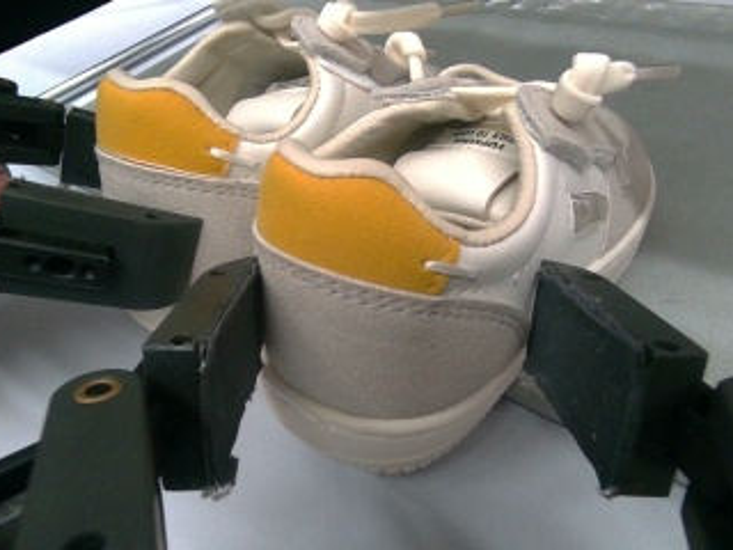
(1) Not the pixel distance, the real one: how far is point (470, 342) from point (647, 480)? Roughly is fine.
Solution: 32 millimeters
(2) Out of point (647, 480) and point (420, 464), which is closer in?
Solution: Point (647, 480)
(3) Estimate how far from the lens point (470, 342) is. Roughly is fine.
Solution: 86 millimeters
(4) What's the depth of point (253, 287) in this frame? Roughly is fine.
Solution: 84 millimeters
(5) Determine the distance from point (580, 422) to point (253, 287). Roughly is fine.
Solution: 58 millimeters
